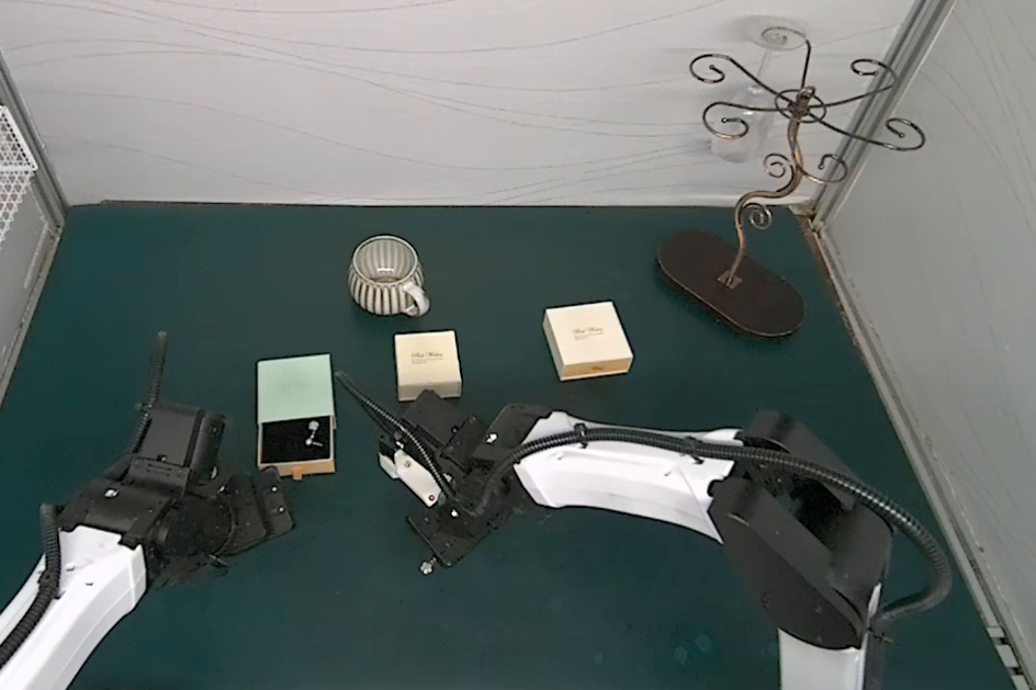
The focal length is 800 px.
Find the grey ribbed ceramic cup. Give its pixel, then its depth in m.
(380, 262), 1.058 m
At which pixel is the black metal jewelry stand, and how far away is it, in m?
(709, 270), 1.136 m
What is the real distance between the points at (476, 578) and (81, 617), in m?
0.48
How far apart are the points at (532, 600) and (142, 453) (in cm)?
45.5
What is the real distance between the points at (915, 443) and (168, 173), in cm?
111.1
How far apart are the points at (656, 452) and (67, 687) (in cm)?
41.9
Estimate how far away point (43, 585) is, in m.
0.51
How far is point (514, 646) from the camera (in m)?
0.84
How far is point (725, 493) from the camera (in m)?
0.51
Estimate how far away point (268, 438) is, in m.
0.96
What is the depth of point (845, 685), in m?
0.57
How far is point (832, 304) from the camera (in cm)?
114.1
